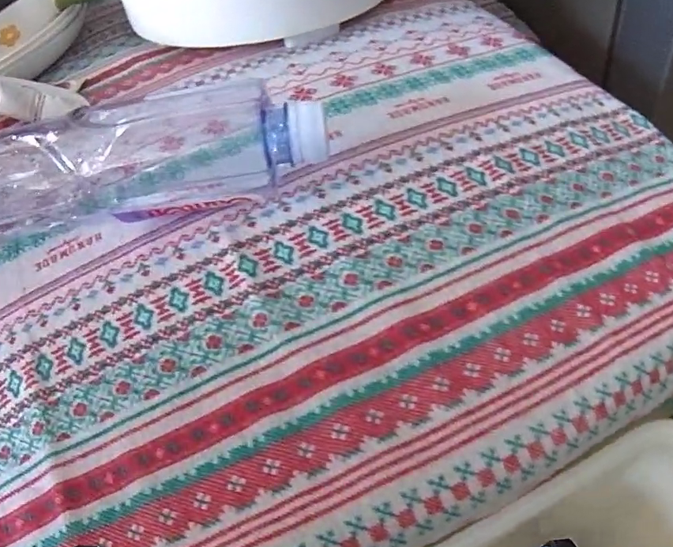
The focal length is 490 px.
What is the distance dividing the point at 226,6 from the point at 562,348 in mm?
287

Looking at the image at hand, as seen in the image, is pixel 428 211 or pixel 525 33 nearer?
pixel 428 211

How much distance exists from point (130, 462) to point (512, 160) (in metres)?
0.227

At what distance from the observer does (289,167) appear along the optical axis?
0.269 m

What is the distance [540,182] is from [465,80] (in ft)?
0.305

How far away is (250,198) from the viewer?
251mm

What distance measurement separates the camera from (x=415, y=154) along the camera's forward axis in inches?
10.79

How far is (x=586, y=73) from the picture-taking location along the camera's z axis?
462 mm

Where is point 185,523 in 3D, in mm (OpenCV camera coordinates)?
(-54, 87, 173)

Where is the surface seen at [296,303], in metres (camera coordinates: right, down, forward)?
(-0.016, 0.012, 0.224)

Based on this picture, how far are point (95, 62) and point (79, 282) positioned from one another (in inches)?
8.61

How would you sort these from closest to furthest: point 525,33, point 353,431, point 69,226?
point 353,431, point 69,226, point 525,33

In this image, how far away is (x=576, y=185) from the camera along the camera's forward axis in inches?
10.11

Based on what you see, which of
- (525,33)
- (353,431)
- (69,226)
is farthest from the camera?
(525,33)

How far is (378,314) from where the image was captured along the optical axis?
0.719ft

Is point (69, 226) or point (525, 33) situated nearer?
point (69, 226)

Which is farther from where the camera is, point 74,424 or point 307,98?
point 307,98

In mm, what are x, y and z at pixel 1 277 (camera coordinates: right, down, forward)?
(-173, -5, 247)

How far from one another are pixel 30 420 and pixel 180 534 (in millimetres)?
85

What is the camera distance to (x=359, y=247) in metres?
0.239

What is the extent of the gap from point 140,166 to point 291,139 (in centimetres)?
7.3

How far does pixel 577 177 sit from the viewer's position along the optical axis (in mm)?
260

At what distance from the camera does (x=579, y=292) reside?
0.726ft
